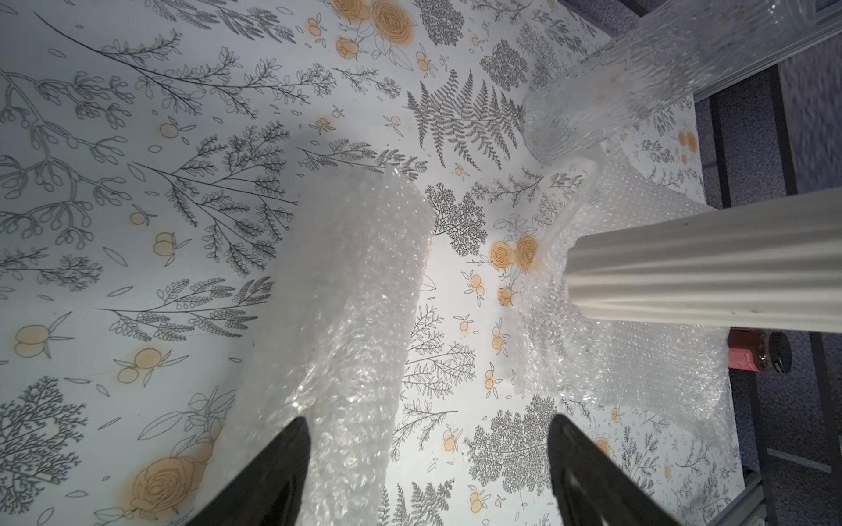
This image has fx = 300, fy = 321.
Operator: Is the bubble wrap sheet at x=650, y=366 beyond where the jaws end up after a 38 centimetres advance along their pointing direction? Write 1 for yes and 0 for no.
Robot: 0
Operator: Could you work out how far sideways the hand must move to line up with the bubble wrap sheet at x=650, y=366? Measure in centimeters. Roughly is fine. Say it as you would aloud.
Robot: Right thirty-one centimetres.
